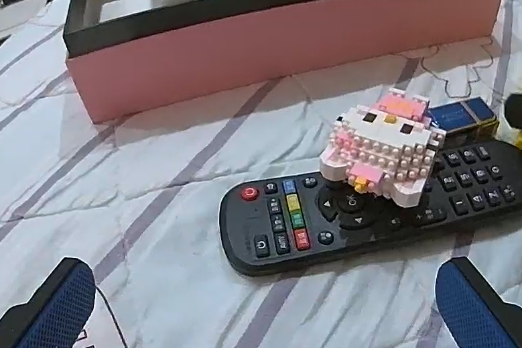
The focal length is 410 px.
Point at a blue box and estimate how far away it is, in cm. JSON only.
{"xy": [463, 115], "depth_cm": 19.6}
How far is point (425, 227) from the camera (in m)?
0.155
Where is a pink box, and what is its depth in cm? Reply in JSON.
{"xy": [292, 37], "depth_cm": 22.5}
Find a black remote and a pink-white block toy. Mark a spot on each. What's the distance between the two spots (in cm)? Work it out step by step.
Black remote: at (379, 214), depth ≈ 16.1 cm
Pink-white block toy: at (382, 147), depth ≈ 14.9 cm
Gap across the image ≈ 2.7 cm
Depth gap = 16.1 − 14.9 = 1.2 cm
Distance = √(gap across the image² + depth gap²) = √(2.7² + 1.2²) = 3.0 cm
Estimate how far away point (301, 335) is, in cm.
13.9
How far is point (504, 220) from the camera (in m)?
0.164
